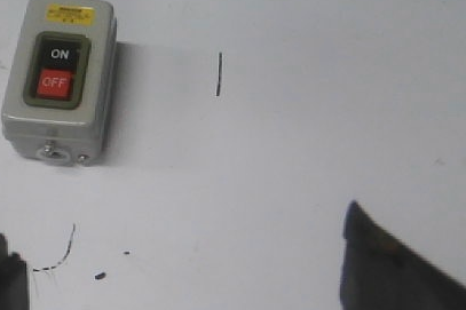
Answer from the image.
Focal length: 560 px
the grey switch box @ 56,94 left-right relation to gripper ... Left
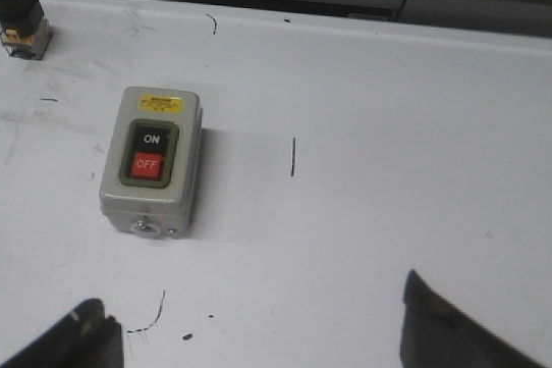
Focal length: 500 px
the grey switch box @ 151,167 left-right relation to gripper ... Left
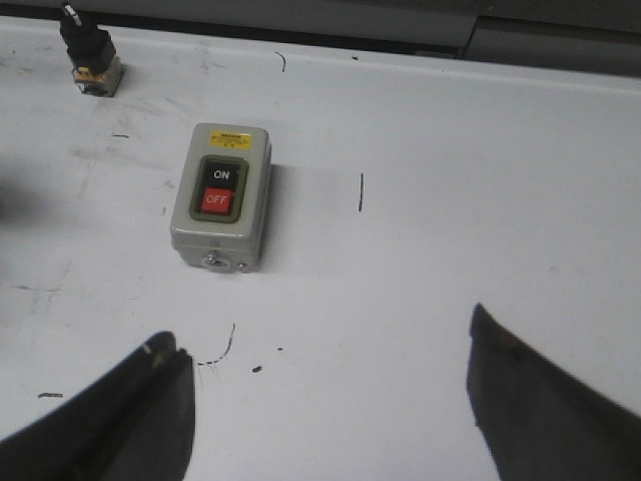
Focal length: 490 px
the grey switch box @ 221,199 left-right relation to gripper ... Left
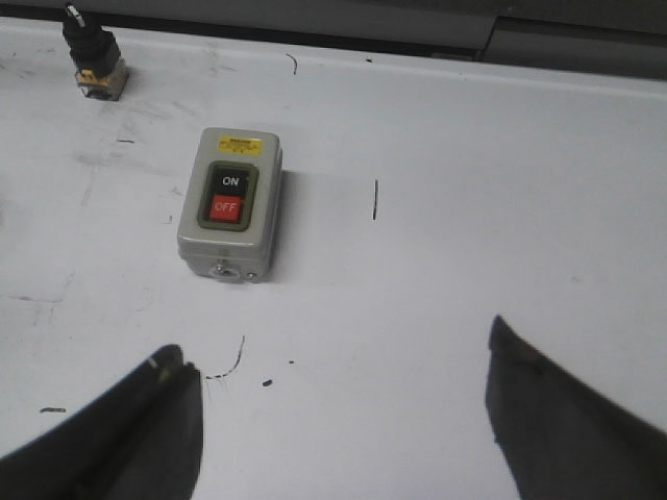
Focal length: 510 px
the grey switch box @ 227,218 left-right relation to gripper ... Left
